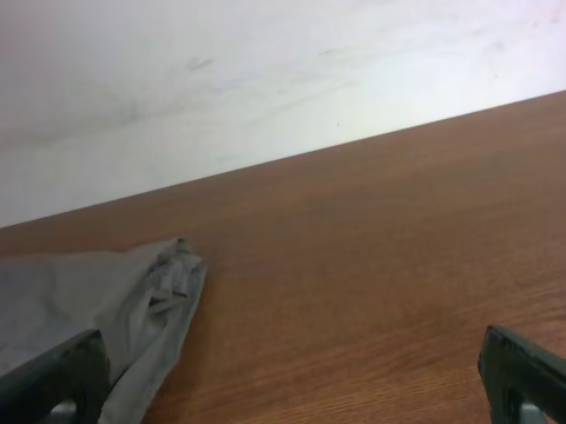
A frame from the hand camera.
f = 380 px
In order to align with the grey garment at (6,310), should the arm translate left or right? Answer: Easy: left.
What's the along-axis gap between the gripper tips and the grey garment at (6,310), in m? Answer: 0.201 m.
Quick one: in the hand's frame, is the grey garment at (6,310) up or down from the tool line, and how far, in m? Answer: You'd move 0.161 m down.
